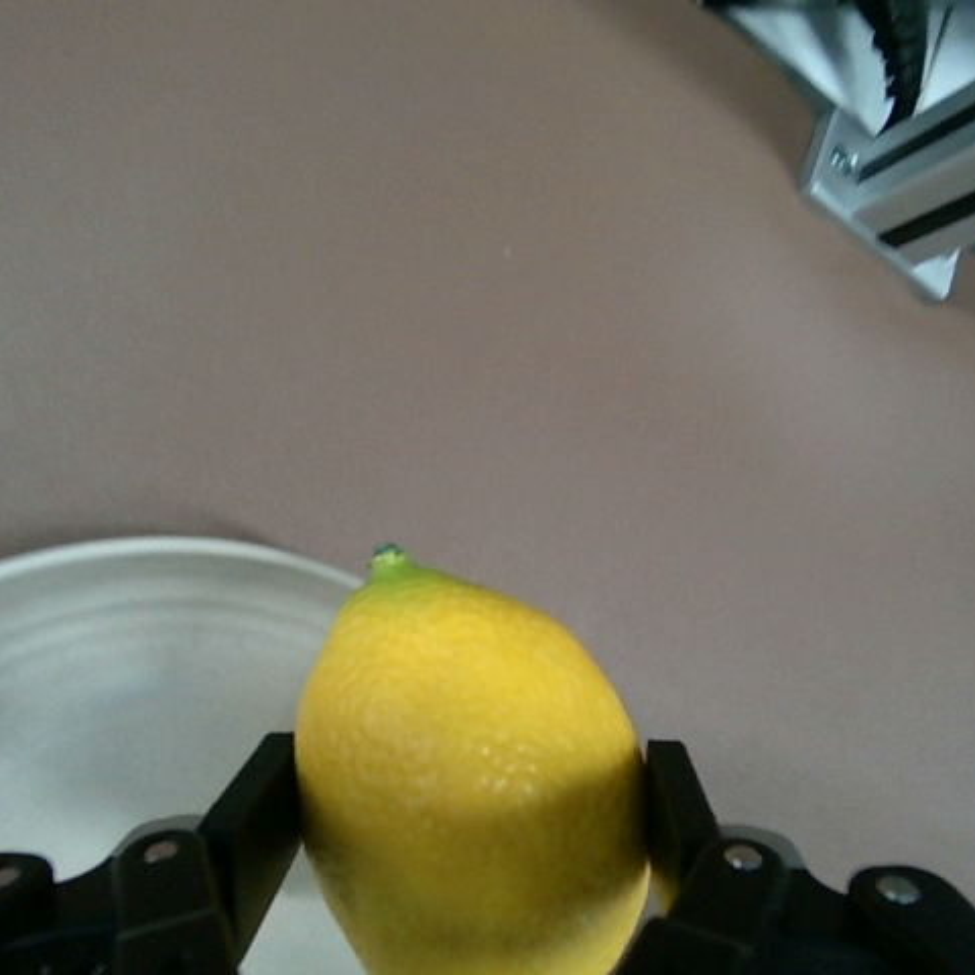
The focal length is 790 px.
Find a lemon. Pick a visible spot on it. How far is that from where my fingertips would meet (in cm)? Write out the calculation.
Where the fingertips would meet: at (474, 794), depth: about 16.4 cm
Lemon: at (470, 766), depth: about 12.7 cm
Forward = object depth - fingertip depth = 12.7 - 16.4 = -3.7 cm
Right of the fingertips: about 0.2 cm
Down from the fingertips: about -1.9 cm
Total distance = sqrt(forward^2 + right^2 + down^2) = sqrt((-3.7)^2 + 0.2^2 + (-1.9)^2) = 4.2 cm
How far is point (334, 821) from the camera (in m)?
0.13
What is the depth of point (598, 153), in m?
0.26
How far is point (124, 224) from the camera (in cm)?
19.6
